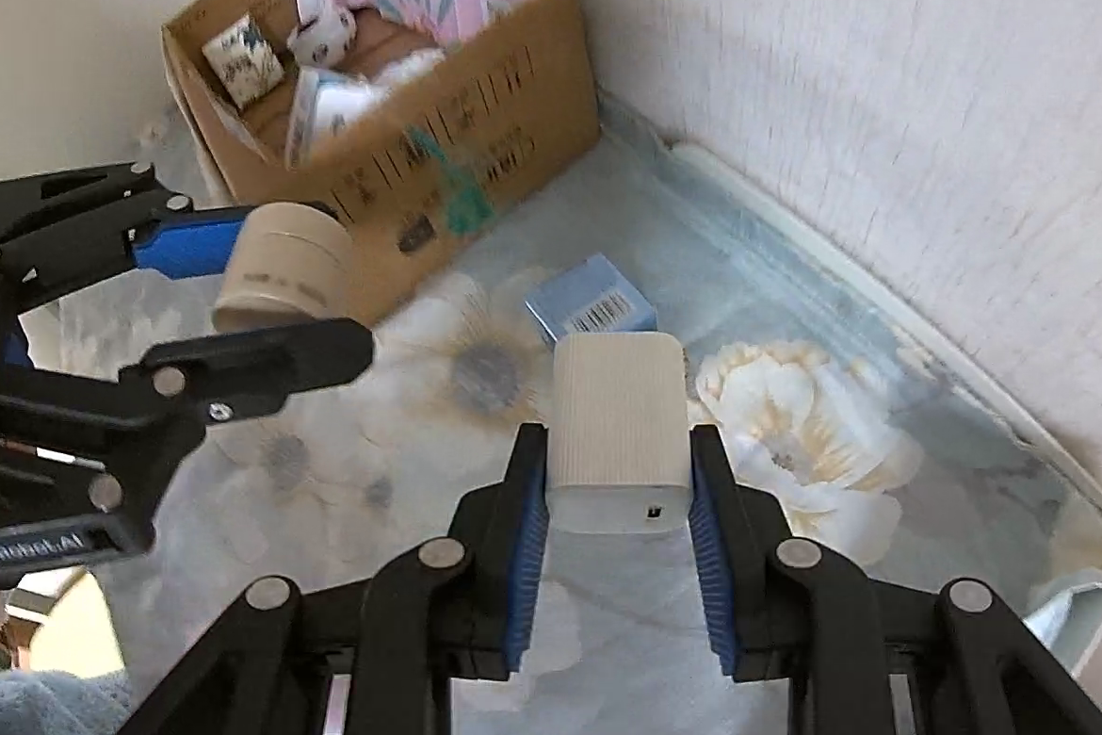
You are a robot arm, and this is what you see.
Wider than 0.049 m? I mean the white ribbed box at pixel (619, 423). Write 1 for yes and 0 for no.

0

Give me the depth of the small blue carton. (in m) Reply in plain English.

Roughly 0.206 m from the viewpoint.

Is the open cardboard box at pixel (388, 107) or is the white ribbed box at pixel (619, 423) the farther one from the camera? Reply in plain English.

Farther: the open cardboard box

